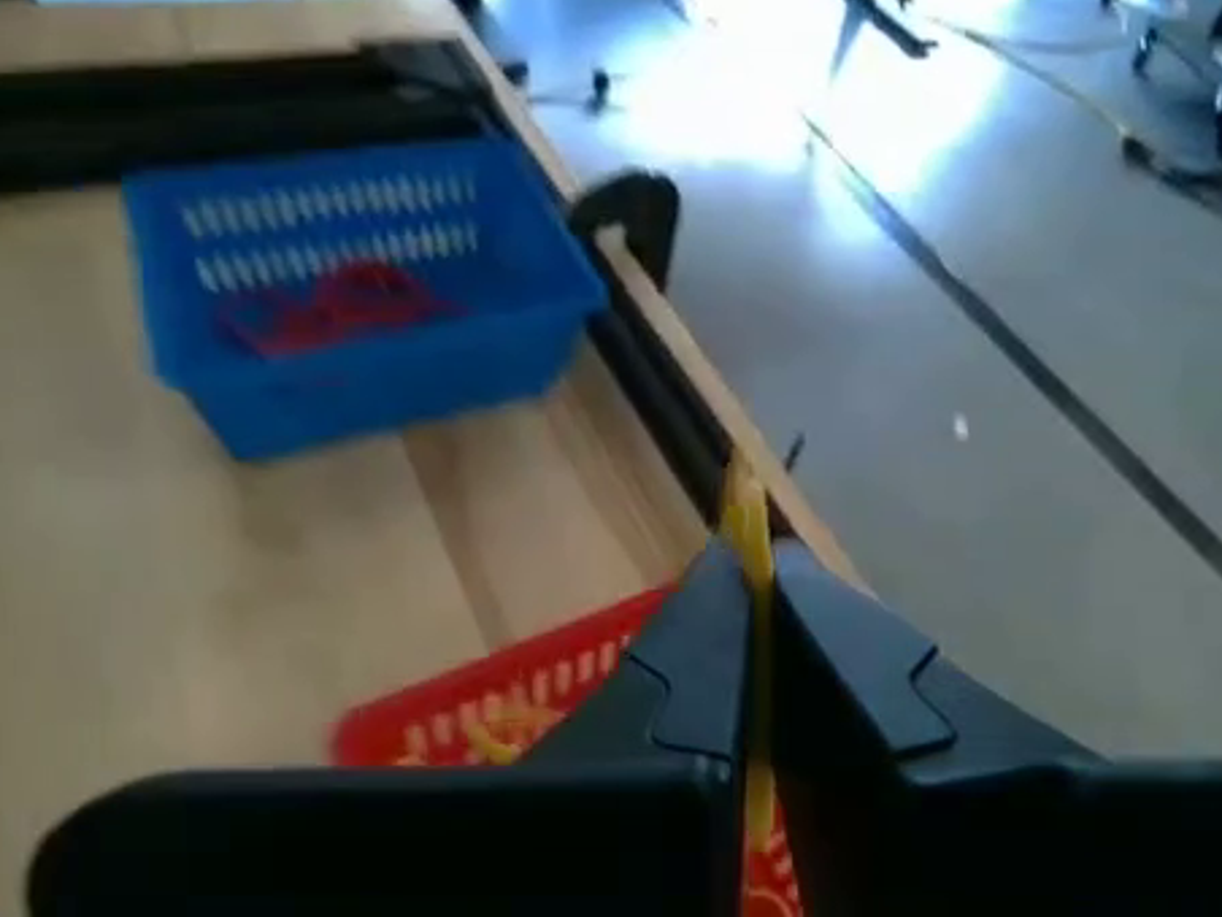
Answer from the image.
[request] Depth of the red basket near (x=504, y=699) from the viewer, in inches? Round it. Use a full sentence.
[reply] Measured from the camera, the red basket near (x=504, y=699) is 9 in away.
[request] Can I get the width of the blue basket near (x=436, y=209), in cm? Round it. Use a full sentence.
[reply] The span of the blue basket near (x=436, y=209) from edge to edge is 15 cm.
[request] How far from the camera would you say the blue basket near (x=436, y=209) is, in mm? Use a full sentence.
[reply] Measured from the camera, the blue basket near (x=436, y=209) is 391 mm away.
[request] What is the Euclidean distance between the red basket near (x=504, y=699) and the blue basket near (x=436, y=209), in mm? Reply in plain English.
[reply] Straight-line distance, the red basket near (x=504, y=699) to the blue basket near (x=436, y=209): 237 mm.
